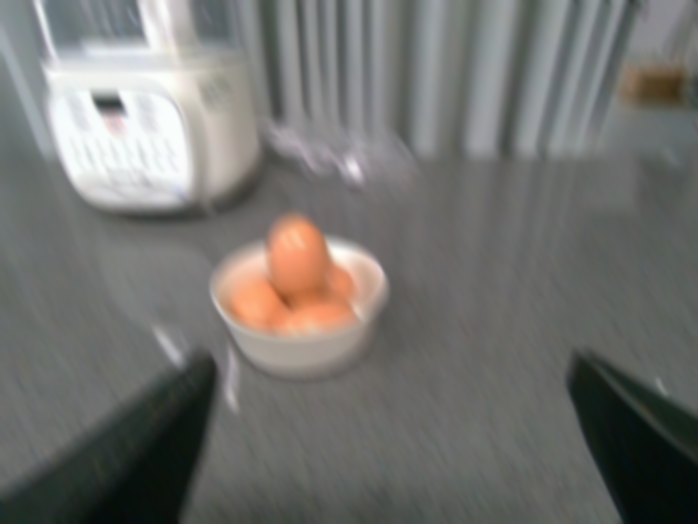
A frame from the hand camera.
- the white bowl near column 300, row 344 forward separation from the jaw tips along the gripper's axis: 124mm
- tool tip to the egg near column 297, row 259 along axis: 167mm
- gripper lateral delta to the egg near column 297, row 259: left 42mm
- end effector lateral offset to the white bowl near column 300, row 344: left 38mm
